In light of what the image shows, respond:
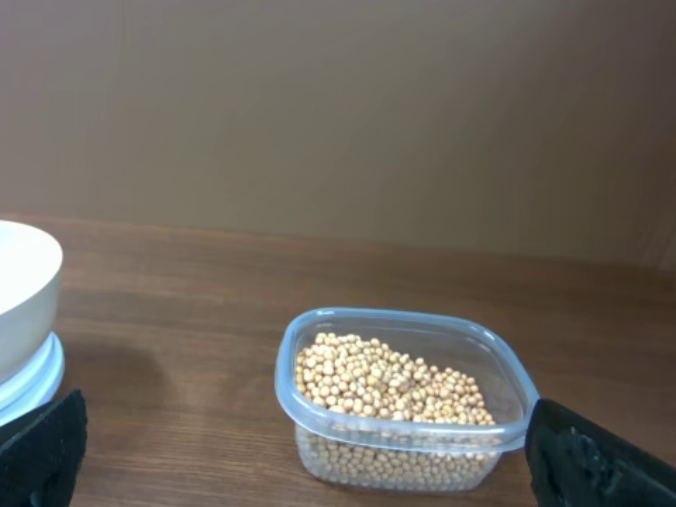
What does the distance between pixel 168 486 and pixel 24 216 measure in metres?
0.49

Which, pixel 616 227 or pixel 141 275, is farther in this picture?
pixel 616 227

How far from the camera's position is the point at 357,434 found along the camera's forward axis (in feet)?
0.81

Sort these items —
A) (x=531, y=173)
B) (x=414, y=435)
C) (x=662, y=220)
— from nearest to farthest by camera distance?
(x=414, y=435) < (x=531, y=173) < (x=662, y=220)

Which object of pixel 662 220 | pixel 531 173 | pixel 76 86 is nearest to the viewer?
pixel 76 86

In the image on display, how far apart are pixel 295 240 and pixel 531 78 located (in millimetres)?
357

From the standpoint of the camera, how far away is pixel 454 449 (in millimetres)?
249

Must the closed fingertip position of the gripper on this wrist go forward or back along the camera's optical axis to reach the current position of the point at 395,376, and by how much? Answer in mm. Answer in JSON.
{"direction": "forward", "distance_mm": 222}

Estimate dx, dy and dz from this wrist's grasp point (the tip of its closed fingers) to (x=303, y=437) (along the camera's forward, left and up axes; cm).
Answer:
(18.0, 1.5, -7.6)

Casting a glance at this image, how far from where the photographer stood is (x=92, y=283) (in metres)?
0.46

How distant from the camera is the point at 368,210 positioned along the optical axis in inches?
24.84

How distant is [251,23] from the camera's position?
0.52 m

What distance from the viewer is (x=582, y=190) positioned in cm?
63.6

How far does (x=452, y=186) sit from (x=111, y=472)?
508mm

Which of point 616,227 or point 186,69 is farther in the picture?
point 616,227

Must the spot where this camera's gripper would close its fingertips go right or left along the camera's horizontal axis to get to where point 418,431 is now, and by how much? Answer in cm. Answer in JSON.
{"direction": "right", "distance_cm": 4.9}

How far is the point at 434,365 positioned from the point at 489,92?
376mm

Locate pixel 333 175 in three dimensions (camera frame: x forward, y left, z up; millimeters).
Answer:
(606, 8, 103)

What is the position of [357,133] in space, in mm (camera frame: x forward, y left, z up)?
(583, -23, 153)

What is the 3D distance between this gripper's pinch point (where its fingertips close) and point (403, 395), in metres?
0.22

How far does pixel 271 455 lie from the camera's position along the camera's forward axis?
1.003ft

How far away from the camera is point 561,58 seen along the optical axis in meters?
0.56

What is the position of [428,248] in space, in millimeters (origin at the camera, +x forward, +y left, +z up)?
(655, -127, 7)

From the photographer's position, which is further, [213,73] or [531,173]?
[531,173]

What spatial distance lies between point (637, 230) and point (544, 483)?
27.37 inches

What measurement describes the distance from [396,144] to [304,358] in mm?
368

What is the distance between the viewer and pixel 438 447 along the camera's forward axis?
0.815 feet
